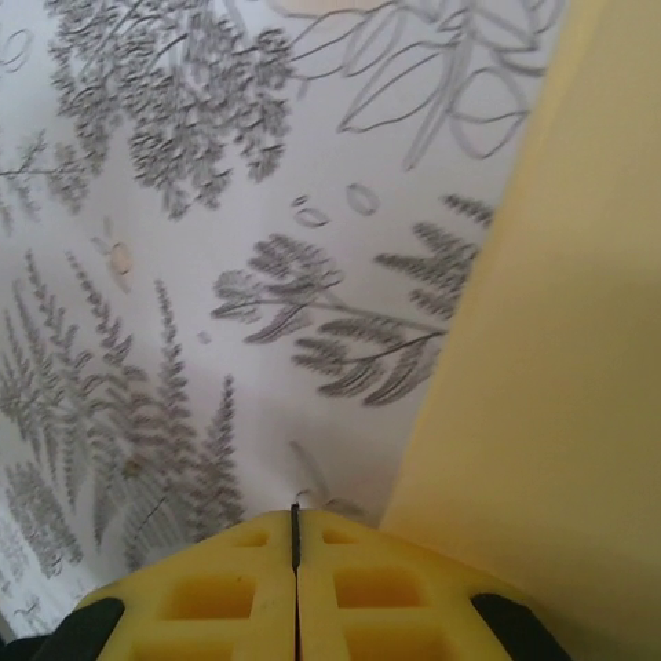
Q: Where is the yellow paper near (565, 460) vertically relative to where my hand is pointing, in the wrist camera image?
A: Up by 2.9cm.
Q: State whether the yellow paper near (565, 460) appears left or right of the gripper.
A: Right.
